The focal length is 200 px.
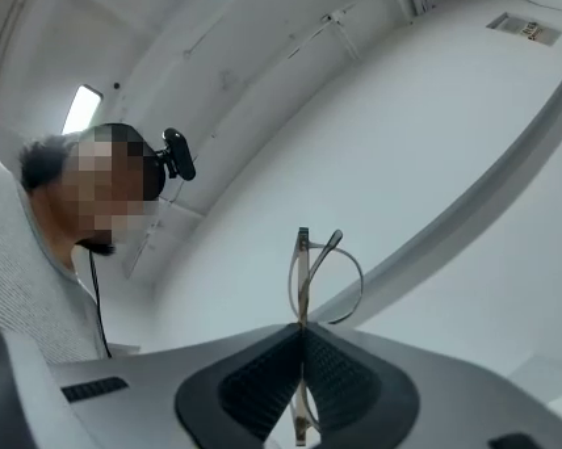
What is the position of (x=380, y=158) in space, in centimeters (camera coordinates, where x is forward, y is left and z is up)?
(102.7, -56.5, 38.8)

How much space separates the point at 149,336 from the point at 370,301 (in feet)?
9.979

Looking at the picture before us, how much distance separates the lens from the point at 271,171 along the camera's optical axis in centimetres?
174.5

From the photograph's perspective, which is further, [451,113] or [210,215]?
[210,215]

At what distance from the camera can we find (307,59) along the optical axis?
5.111ft

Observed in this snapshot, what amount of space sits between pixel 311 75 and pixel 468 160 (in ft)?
5.383

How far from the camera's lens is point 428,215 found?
0.739 metres

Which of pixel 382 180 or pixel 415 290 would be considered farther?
pixel 382 180

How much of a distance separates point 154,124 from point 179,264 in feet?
5.495

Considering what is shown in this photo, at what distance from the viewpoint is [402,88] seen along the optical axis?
3.571ft

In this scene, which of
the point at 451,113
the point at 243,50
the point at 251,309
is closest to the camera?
the point at 451,113

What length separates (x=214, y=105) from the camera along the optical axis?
5.986 feet

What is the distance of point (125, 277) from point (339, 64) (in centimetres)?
388.6

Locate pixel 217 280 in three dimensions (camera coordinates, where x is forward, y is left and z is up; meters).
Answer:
(1.691, 0.568, -0.490)

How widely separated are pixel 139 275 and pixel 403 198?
340.1 cm

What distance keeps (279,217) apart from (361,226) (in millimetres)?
638

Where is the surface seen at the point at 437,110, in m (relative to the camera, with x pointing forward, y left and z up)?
(0.859, -0.899, 0.678)

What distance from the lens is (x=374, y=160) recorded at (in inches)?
41.22

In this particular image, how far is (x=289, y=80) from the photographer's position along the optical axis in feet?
5.455

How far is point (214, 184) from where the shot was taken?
217.4 cm

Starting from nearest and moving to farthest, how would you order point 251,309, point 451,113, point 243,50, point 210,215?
point 451,113 < point 251,309 < point 243,50 < point 210,215

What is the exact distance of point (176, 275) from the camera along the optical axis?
238.0 centimetres

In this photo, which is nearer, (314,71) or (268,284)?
(268,284)
